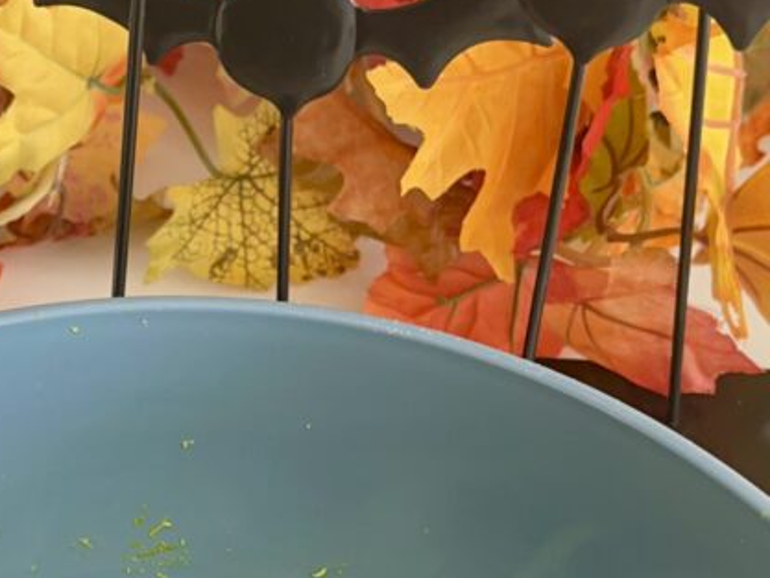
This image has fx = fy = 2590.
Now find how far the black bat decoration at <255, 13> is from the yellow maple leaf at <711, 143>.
I get 0.140 m.
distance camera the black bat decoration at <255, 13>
About 0.573 m from the camera.
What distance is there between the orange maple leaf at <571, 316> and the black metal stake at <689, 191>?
About 0.109 m, straight-line.
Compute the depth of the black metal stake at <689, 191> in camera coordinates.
Its depth is about 0.585 m.
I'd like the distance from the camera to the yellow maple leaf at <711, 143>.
It's 0.651 m away.
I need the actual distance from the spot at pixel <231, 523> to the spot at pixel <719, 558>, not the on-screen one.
Estimated: 0.122 m.
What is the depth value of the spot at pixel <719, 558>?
Approximately 0.546 m.
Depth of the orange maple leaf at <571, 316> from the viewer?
About 0.692 m.
